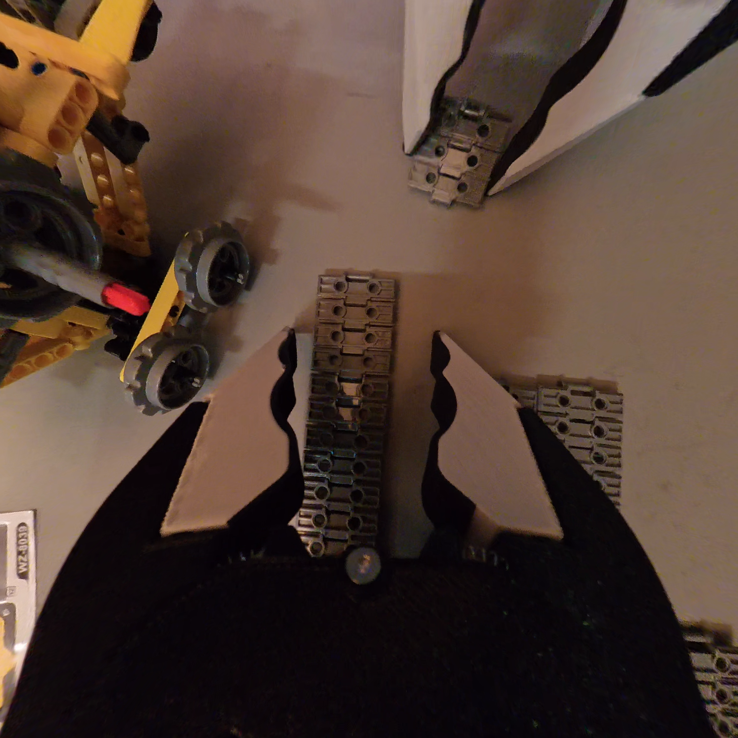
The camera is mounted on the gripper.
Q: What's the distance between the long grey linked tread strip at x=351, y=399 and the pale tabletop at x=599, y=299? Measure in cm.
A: 13.1 cm.
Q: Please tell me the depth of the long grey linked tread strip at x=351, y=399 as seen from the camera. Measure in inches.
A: 5.7 in.
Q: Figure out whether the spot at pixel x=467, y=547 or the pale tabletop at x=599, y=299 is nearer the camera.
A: The spot at pixel x=467, y=547.
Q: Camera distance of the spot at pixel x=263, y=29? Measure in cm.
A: 17.0 cm.
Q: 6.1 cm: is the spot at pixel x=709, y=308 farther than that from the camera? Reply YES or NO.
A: YES.
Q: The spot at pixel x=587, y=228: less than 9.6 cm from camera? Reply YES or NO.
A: NO.
